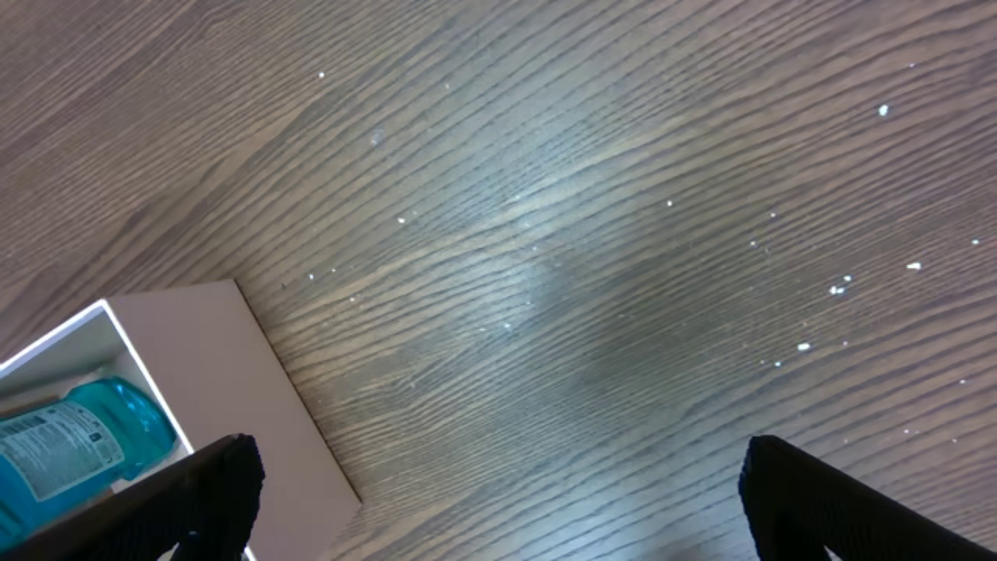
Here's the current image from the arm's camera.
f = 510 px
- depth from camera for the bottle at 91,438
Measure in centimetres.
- 33 cm from the camera.
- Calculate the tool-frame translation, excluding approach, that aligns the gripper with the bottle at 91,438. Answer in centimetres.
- Move 27 cm left and 16 cm down.
